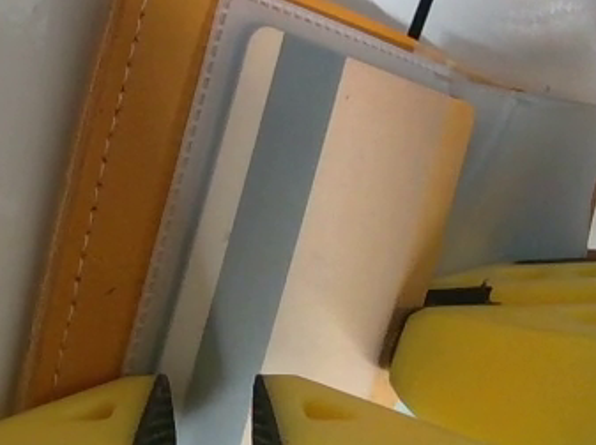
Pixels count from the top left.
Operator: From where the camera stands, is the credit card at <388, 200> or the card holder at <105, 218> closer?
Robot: card holder
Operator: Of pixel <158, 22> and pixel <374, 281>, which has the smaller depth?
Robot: pixel <158, 22>
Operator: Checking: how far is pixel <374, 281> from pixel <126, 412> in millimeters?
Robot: 52
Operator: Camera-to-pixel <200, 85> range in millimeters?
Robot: 84
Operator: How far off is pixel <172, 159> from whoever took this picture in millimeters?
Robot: 84
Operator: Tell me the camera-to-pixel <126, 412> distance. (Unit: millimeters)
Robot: 78
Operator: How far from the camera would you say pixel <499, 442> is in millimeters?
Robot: 108
